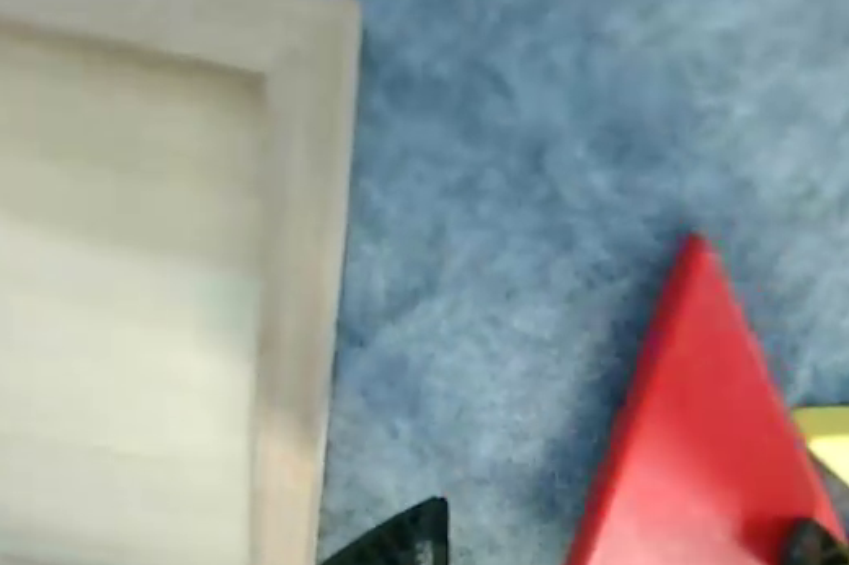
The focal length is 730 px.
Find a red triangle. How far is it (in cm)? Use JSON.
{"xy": [706, 477], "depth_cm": 10.7}
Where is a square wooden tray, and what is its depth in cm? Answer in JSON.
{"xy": [155, 139], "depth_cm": 9.0}
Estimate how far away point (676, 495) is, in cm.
10.8
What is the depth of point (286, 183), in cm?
8.8
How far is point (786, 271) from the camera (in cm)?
9.5
